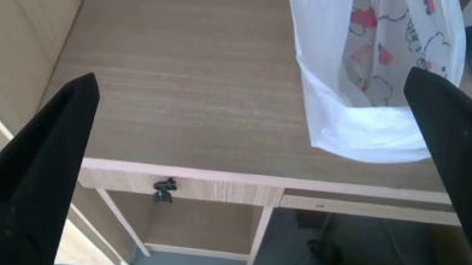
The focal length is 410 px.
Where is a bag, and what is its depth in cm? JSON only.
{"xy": [375, 1], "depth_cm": 56.6}
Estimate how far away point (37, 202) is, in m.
0.09
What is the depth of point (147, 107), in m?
0.49
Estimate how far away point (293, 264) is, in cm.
102.8
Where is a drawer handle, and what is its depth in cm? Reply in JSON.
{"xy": [163, 186], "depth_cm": 48.4}
